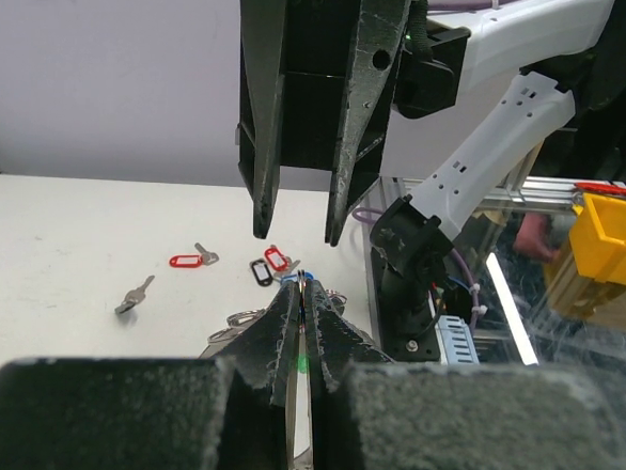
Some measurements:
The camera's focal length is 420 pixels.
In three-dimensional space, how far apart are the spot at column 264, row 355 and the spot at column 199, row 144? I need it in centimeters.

74.1 centimeters

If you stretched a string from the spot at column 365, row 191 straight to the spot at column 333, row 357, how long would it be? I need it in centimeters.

14.2 centimeters

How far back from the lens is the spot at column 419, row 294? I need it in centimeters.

52.3 centimeters

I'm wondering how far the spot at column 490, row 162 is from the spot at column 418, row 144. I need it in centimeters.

33.0 centimeters

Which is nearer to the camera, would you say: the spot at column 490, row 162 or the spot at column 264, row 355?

The spot at column 264, row 355

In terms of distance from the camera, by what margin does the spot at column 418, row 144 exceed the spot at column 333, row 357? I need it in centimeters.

68.9 centimeters

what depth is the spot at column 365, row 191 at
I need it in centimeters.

21.3 centimeters

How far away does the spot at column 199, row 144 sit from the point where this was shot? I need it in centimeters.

76.9 centimeters

